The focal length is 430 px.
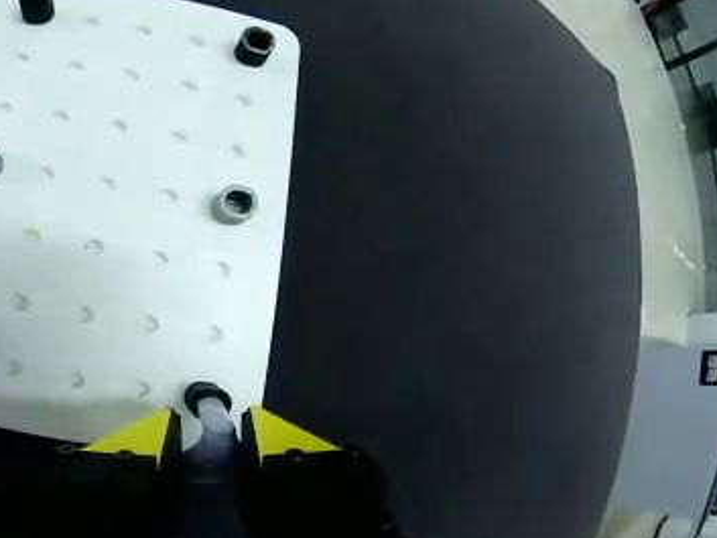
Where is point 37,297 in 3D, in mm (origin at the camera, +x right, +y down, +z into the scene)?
(-91, 9, 99)

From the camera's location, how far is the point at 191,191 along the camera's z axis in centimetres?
12.9

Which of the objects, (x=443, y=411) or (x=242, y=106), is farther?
(x=443, y=411)

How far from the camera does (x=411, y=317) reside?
17.5cm

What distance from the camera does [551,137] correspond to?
0.855 feet

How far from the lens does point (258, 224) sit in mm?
141

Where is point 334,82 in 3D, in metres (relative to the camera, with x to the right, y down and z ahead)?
(-0.007, -0.077, 0.167)

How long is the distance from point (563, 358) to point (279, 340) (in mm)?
188

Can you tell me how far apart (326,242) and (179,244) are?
5.3 cm

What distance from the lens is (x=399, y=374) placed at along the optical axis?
0.170 m

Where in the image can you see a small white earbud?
(210, 419)

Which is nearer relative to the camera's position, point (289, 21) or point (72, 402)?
point (72, 402)

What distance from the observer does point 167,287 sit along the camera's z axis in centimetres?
12.2

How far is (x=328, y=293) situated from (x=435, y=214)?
65 mm

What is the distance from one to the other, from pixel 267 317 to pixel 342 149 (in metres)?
0.072

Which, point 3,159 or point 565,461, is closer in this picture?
point 3,159

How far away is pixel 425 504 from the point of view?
17.6 centimetres

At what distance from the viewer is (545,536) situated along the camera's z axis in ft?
0.787
